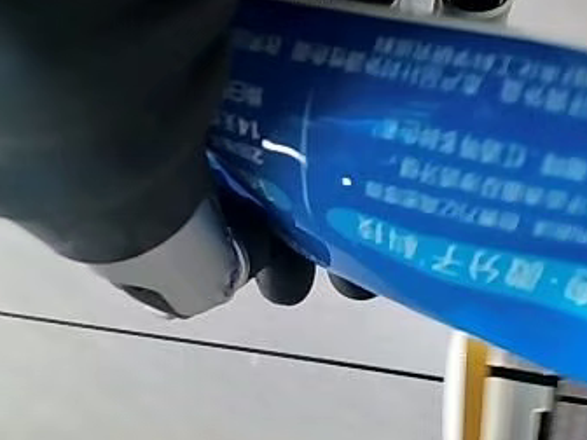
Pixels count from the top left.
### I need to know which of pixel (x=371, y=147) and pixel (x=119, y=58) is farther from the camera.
pixel (x=371, y=147)

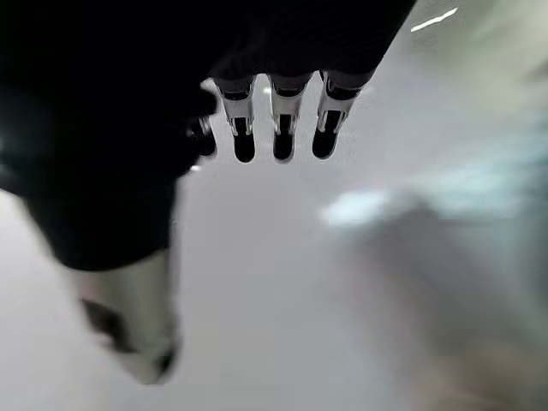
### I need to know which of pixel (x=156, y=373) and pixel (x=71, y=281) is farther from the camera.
pixel (x=156, y=373)

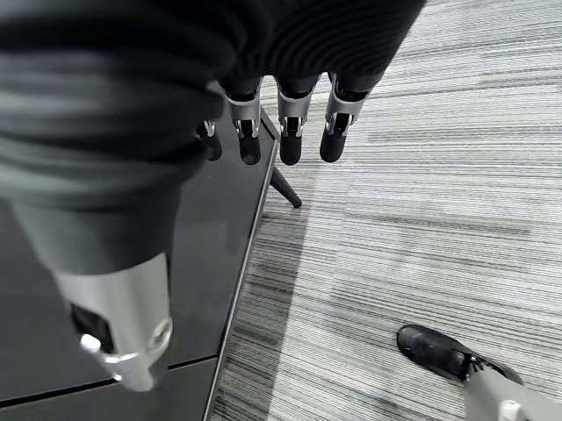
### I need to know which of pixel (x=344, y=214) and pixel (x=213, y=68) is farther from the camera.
pixel (x=344, y=214)

